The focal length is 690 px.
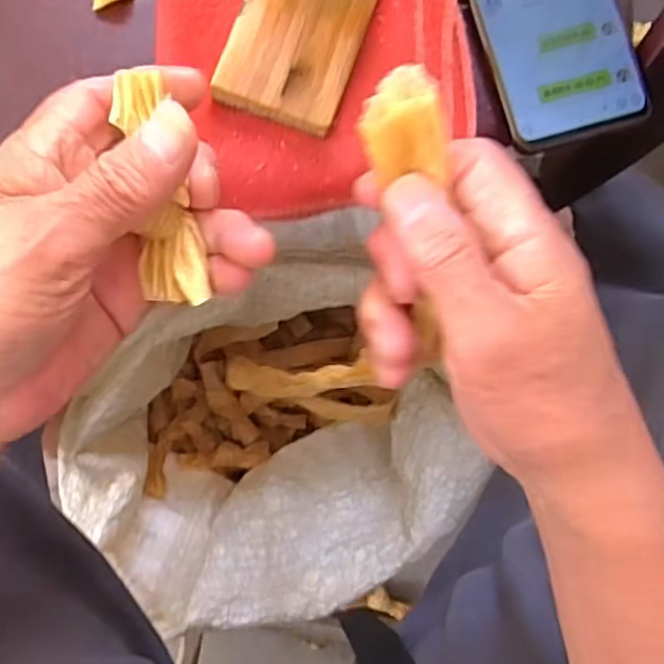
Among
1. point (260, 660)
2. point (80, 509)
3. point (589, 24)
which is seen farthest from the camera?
point (260, 660)

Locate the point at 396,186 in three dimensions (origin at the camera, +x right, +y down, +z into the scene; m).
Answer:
(0.021, -0.049, 0.238)

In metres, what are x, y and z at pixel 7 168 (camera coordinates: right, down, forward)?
(-0.103, -0.052, 0.216)

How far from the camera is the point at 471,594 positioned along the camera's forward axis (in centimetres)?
41.2

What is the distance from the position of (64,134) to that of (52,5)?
15.6 cm

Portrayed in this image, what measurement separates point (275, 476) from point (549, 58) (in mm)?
383

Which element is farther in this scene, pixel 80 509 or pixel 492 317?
pixel 80 509

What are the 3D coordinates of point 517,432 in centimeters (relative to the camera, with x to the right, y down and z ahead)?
(6.1, 3.3, 23.1)

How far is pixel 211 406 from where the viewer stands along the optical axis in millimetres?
630

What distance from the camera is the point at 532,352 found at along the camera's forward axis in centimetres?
22.2

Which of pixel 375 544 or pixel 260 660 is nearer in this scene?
pixel 375 544

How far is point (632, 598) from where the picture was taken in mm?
243

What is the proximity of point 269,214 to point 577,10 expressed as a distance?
0.624 ft

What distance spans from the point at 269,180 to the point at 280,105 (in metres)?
0.036

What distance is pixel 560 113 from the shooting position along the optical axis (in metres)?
0.361

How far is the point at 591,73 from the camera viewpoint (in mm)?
368

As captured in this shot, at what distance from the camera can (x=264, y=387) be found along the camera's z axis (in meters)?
0.494

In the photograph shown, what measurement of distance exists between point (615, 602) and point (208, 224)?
0.197m

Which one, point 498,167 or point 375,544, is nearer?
point 498,167

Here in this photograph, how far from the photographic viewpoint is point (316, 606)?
528 mm

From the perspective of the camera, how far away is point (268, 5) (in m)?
0.334

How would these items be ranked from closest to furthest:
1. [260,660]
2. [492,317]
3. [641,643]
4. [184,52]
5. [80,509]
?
[492,317]
[641,643]
[184,52]
[80,509]
[260,660]

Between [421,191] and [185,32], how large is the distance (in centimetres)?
17.1
